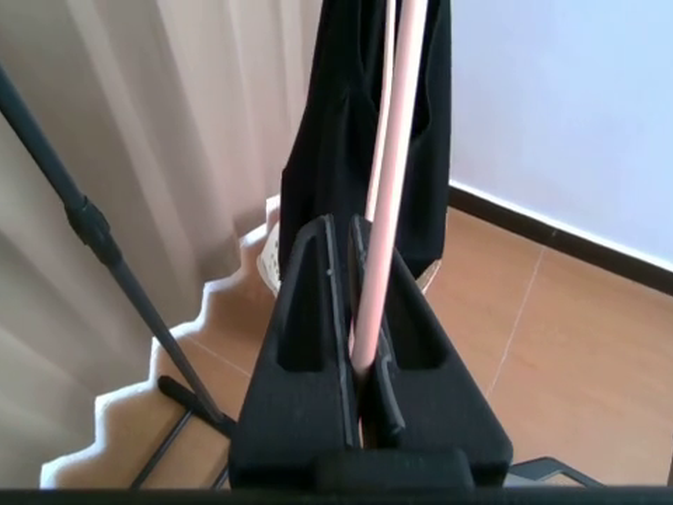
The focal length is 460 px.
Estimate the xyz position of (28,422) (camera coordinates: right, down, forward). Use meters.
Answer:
(-0.602, 0.334, 0.846)

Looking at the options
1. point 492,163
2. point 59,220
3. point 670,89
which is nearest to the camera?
point 59,220

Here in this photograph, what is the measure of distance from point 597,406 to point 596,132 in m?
0.67

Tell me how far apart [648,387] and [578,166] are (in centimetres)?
59.1

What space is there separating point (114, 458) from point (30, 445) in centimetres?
21.7

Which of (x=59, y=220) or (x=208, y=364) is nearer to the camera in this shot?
(x=59, y=220)

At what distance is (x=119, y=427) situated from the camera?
109.3 centimetres

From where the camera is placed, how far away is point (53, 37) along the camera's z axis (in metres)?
0.56

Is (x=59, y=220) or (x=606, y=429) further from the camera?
(x=606, y=429)

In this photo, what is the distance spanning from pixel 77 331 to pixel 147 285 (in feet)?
0.59

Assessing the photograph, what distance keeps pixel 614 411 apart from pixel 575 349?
171 millimetres

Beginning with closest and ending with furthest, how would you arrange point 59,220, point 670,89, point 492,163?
point 59,220 < point 670,89 < point 492,163

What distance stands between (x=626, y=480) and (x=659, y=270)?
0.59m

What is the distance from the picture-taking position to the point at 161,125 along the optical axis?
0.80 metres

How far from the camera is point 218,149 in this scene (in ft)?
3.27

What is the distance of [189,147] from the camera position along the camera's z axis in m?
0.90

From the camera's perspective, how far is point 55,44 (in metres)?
0.56

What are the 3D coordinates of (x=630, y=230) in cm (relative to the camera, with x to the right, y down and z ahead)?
(80.6, -6.1, 130.3)

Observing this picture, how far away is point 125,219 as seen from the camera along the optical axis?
83.2cm

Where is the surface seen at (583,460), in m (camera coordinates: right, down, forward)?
(0.573, 0.485, 1.093)

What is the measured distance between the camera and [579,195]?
1295 millimetres

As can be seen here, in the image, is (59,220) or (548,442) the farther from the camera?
(548,442)

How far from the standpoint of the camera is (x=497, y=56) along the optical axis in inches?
43.43
